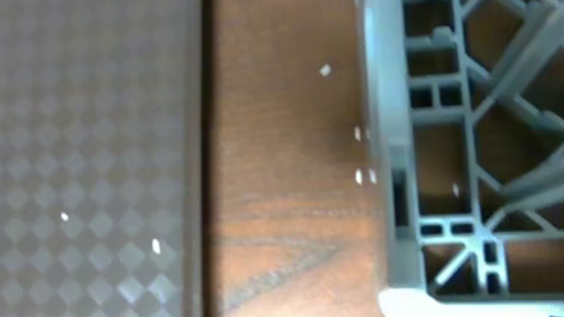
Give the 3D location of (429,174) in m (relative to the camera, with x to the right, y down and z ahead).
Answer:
(0.072, 0.008, 0.241)

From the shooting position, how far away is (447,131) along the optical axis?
242mm

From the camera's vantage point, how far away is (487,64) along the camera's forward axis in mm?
243

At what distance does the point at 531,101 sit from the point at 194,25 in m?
0.181

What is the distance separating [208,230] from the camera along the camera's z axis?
0.260m

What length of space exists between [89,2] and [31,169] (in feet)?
0.343

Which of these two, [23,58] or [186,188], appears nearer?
[186,188]

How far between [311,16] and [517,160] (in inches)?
5.14

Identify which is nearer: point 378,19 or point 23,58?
point 378,19

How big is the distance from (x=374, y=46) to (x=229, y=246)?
0.138m

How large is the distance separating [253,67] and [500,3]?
0.129m

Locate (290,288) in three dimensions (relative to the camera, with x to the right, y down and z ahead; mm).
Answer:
(4, 66, 246)

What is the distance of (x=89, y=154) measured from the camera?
0.912 ft

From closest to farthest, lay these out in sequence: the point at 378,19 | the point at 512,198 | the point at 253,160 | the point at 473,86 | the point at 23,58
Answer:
the point at 378,19 → the point at 512,198 → the point at 473,86 → the point at 253,160 → the point at 23,58

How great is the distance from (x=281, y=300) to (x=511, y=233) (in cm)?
11.3

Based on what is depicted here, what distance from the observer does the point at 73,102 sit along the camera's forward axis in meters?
0.286

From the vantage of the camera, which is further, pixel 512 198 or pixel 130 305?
pixel 130 305

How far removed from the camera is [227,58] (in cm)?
27.8

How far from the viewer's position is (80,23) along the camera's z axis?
0.296 meters

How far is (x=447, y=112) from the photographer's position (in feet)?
0.766

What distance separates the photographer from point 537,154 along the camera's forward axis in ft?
0.767

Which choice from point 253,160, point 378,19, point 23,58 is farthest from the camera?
point 23,58

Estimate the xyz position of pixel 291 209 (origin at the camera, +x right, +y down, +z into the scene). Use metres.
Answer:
(0.005, 0.026, 0.254)
